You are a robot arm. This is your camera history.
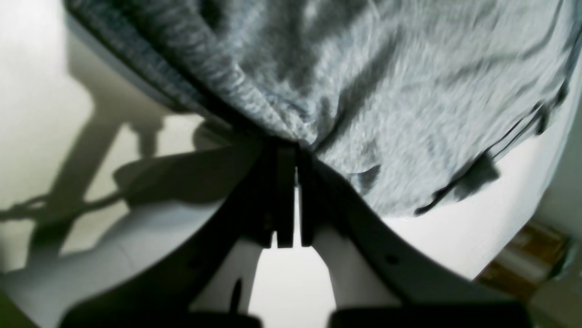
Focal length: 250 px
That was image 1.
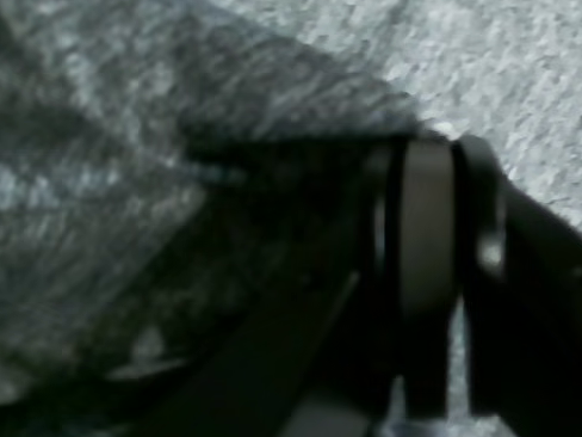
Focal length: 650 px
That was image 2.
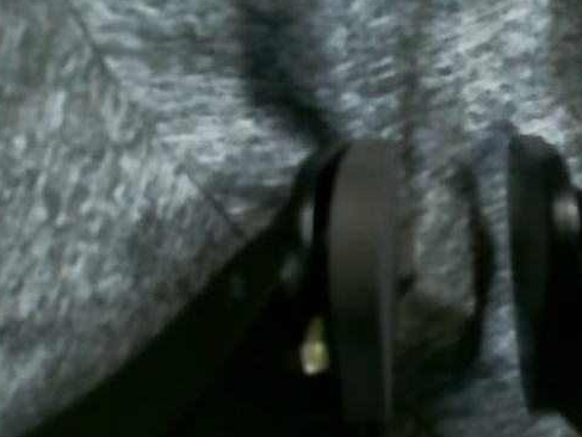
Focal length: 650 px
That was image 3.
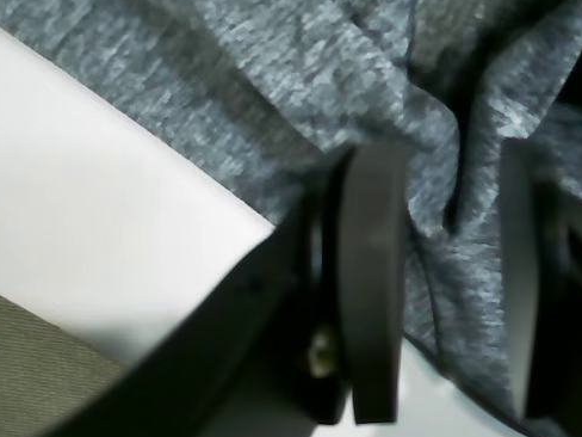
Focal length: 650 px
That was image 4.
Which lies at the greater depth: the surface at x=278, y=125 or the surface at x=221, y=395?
the surface at x=278, y=125
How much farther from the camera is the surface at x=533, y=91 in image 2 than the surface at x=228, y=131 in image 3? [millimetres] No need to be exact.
73 mm
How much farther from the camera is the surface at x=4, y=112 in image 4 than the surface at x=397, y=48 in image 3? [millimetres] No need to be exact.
116 mm
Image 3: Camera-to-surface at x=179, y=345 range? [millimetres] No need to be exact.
76 mm
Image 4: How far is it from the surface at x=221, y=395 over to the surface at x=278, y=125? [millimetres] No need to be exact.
141 mm
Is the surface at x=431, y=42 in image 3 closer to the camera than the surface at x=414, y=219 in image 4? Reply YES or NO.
YES
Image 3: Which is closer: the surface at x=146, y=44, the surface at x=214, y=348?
the surface at x=214, y=348
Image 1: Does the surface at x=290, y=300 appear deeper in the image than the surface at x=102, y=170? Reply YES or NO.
YES
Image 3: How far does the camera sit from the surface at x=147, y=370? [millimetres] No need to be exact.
72 mm
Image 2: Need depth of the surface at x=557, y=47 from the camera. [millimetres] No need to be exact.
192 mm
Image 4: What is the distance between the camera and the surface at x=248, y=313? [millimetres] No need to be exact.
81 mm
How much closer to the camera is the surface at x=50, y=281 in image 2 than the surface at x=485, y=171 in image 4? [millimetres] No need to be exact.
33 mm
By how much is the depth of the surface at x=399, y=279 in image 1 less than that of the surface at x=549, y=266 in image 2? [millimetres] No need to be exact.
29 mm
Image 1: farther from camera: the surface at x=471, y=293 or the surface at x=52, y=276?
the surface at x=52, y=276
